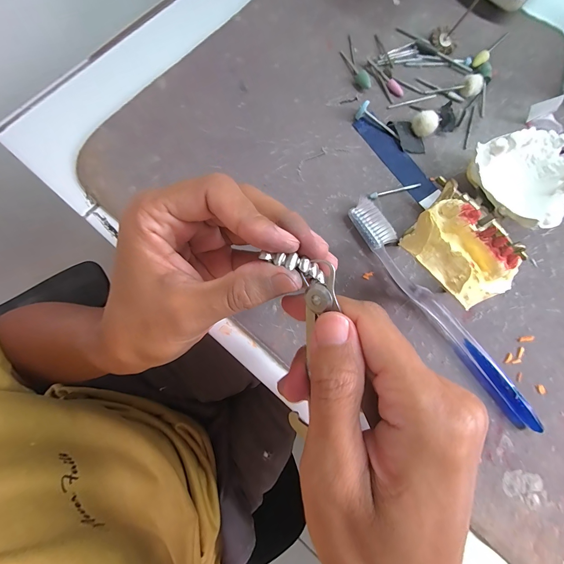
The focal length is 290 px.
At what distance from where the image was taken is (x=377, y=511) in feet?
0.305

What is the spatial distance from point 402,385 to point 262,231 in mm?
77

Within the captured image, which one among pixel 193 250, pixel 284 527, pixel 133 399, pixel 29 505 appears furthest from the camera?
pixel 284 527

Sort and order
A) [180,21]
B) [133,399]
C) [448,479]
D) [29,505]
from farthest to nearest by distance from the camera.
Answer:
[133,399], [180,21], [29,505], [448,479]

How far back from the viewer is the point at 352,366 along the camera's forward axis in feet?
0.360

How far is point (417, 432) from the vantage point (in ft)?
0.308

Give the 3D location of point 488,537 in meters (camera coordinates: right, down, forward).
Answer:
(0.127, 0.157, 0.179)

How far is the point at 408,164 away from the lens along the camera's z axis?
0.766ft

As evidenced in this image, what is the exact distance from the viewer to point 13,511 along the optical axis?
0.180 metres

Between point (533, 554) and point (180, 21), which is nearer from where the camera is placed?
point (533, 554)

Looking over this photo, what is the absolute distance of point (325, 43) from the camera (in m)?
0.254

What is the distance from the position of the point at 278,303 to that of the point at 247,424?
28.3cm

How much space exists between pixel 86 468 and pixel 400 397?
28.9 cm

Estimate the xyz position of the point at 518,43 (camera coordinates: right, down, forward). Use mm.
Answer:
(211, -212, 260)

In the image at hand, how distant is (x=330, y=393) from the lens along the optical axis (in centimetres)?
10.5

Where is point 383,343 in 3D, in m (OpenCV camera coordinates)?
(0.038, 0.023, 0.110)

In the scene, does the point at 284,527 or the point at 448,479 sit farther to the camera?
the point at 284,527

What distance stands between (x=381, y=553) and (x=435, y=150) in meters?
0.260

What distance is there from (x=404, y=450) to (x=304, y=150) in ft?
0.695

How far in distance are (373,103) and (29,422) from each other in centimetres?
38.4

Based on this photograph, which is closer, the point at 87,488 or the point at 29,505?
the point at 29,505

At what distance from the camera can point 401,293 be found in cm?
21.1

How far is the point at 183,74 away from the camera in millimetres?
240
